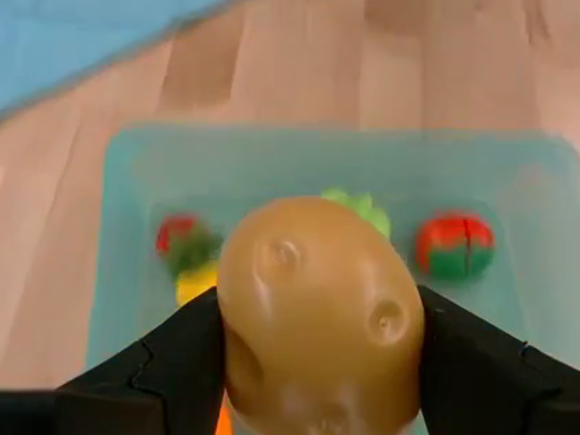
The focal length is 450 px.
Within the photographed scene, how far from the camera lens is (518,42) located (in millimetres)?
366

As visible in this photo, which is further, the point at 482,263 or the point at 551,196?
the point at 551,196

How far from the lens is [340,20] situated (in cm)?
35.2

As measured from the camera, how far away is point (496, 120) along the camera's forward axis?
1.091 feet

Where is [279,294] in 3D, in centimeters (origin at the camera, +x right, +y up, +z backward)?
(-0.2, -1.4, -7.8)

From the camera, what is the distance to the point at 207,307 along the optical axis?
9.0cm

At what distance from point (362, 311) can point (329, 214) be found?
0.066 ft

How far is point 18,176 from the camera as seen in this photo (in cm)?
27.2

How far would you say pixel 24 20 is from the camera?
1.024 ft

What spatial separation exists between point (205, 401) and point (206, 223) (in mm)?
200

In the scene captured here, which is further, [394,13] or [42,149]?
[394,13]

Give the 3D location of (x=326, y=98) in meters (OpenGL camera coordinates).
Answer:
(0.026, 0.084, -0.322)

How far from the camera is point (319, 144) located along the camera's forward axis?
24.5cm

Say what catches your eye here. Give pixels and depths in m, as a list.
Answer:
- brown potato (315, 329): 0.078 m
- tomato (452, 245): 0.244 m

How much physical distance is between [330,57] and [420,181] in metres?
0.119

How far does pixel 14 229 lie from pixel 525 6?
0.424 meters

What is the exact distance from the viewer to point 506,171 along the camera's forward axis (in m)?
0.279

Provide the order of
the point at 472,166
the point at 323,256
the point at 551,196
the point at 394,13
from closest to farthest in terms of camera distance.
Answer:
the point at 323,256 → the point at 472,166 → the point at 551,196 → the point at 394,13
